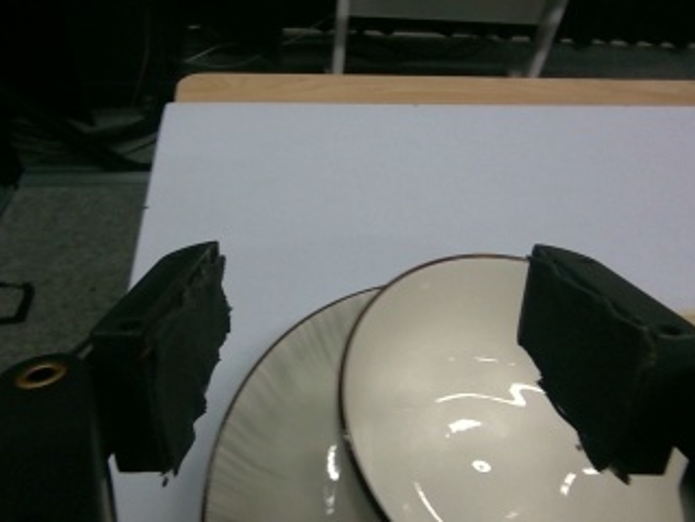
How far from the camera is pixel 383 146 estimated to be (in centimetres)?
34.5

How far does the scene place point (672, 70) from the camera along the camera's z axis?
2171 millimetres

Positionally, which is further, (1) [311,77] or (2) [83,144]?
(2) [83,144]

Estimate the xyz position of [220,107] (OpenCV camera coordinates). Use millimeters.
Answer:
(-99, -119, 362)

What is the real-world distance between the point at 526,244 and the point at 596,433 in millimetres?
220

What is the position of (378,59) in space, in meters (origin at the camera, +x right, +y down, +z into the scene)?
(0.123, -0.797, 1.872)

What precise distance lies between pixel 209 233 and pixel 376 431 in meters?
0.144

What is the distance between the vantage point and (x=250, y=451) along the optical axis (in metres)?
0.161

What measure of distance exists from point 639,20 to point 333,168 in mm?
2545

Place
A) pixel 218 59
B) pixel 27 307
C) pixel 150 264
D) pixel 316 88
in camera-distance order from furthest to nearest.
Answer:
pixel 218 59
pixel 27 307
pixel 316 88
pixel 150 264

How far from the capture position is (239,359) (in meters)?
0.210

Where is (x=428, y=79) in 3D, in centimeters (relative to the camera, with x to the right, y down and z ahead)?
(8.1, -18.2, 47.6)

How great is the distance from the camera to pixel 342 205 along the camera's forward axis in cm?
29.3

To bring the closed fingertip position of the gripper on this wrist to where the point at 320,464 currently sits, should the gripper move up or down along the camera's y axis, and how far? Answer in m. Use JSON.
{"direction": "down", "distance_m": 0.069}

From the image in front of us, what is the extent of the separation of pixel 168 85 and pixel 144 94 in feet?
0.232

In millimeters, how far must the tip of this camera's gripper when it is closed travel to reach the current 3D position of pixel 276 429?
87

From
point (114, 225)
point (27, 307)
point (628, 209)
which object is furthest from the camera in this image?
point (114, 225)

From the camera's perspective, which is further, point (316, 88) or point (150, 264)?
point (316, 88)

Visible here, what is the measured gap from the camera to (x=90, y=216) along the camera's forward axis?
1123 millimetres

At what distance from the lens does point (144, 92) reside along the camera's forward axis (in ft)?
4.169

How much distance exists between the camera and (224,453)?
0.151 meters

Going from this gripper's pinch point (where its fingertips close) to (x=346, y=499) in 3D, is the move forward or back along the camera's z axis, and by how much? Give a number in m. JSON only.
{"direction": "forward", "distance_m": 0.057}

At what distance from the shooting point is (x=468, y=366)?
0.687 feet

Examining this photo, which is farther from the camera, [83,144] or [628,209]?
[83,144]

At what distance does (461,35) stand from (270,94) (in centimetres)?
199.0

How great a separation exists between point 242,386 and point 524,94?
42.7 centimetres

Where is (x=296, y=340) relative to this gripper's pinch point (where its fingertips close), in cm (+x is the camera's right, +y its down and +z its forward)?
(-2.6, 2.4, 7.3)
